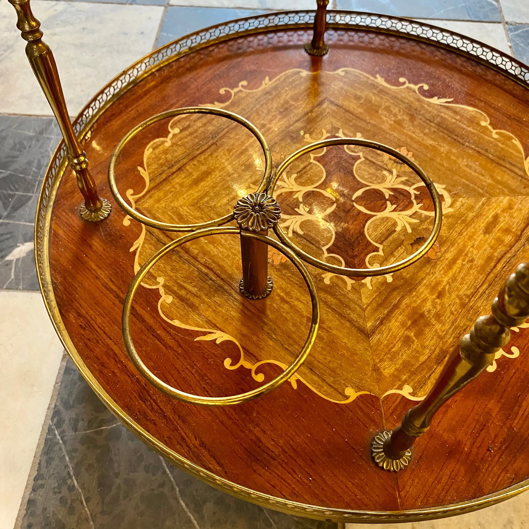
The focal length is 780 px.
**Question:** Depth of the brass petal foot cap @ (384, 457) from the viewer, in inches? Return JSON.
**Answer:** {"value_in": 17.7}

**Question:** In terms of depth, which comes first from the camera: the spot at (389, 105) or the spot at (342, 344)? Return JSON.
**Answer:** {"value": "spot at (342, 344)"}

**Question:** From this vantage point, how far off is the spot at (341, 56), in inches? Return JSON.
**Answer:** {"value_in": 23.5}

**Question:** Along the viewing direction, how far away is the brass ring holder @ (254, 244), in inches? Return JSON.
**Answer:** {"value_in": 18.0}

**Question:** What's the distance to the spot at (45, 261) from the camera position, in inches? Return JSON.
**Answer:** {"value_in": 19.8}

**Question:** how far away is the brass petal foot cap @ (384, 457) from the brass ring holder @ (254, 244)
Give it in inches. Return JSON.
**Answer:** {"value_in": 5.7}

